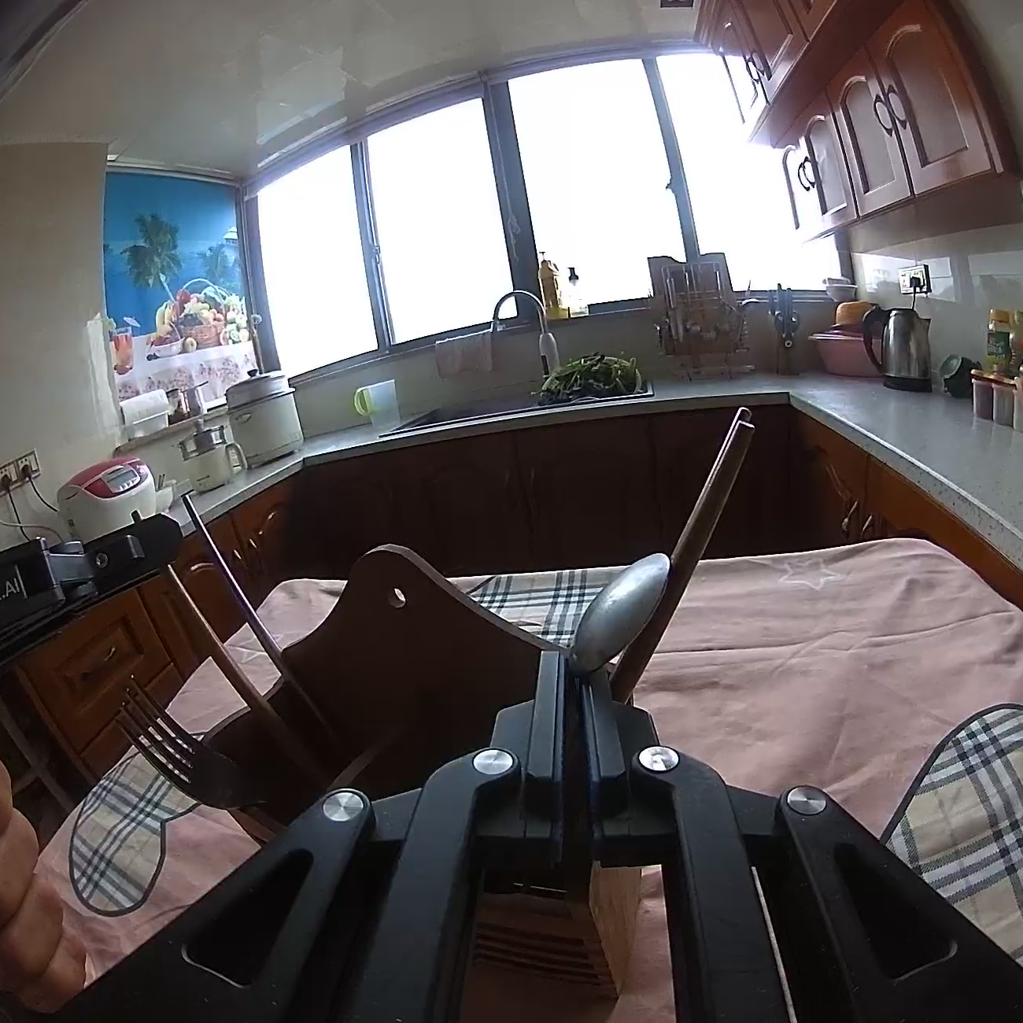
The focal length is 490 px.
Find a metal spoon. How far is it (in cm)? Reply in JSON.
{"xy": [619, 610], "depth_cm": 10.9}
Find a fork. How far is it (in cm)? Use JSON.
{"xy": [175, 755], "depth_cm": 11.1}
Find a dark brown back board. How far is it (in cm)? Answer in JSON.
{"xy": [411, 629], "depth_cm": 14.6}
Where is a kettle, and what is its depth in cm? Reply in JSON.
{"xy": [902, 346], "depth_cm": 96.3}
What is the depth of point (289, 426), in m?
1.479
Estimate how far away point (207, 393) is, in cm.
159.2
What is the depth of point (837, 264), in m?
1.458
